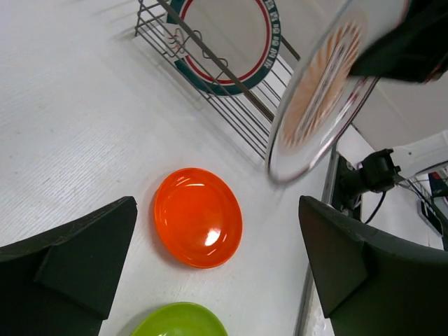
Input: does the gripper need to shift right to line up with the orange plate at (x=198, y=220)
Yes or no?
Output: no
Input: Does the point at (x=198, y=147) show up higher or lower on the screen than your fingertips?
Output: higher
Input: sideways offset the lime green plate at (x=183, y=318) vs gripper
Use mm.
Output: 47 mm left
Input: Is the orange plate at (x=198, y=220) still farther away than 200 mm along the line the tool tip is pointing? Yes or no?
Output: no
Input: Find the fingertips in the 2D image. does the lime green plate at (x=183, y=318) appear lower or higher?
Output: lower
